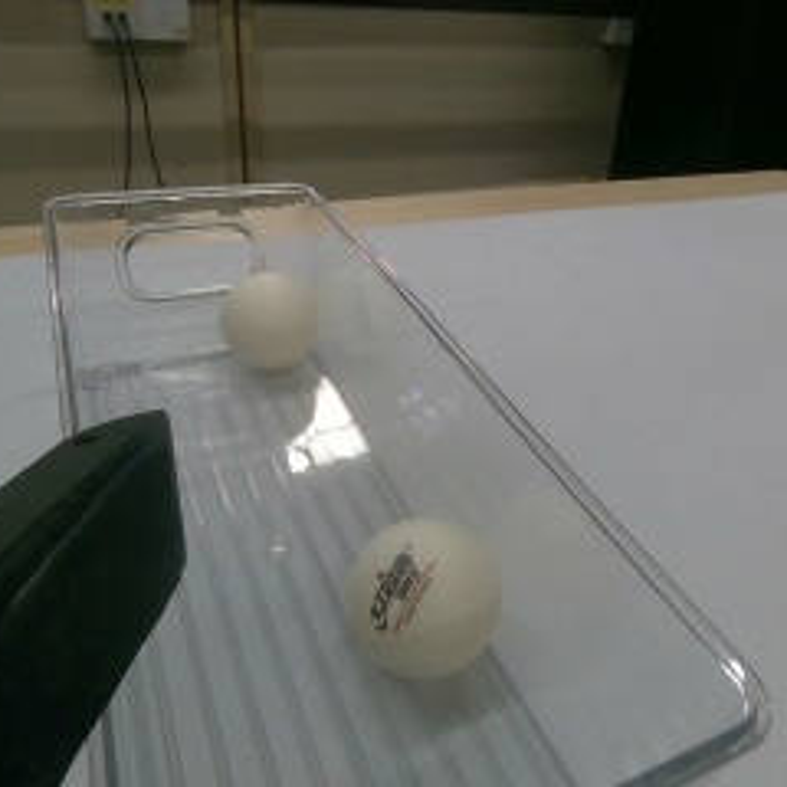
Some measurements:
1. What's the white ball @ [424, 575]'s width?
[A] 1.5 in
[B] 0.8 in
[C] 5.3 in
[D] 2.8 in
A
